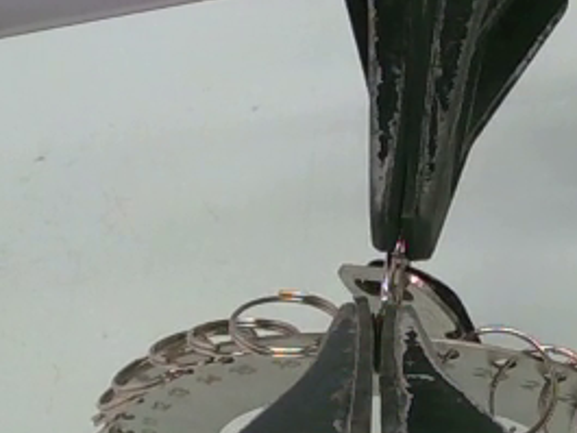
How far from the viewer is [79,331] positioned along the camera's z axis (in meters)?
0.586

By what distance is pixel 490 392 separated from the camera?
0.185m

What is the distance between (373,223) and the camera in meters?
0.159

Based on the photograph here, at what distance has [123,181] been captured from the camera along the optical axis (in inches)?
26.19

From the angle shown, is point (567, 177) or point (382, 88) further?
point (567, 177)

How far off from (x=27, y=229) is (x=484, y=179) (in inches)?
13.55

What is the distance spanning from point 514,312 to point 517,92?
0.184 metres

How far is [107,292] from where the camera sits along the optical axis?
0.601 meters

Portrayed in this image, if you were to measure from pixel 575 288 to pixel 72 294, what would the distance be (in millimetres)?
340

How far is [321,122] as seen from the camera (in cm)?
63.9

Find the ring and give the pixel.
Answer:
[262, 349]

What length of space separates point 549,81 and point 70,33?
45.3 centimetres

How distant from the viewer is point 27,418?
55.4 centimetres

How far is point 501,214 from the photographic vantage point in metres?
0.536

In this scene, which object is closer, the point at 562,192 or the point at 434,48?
the point at 434,48

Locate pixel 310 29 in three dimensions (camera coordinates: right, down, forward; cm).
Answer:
(1.9, -15.6, 71.5)

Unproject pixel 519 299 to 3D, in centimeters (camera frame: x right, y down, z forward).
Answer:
(13.8, 4.9, 49.5)

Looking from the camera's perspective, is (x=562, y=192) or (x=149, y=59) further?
(x=149, y=59)
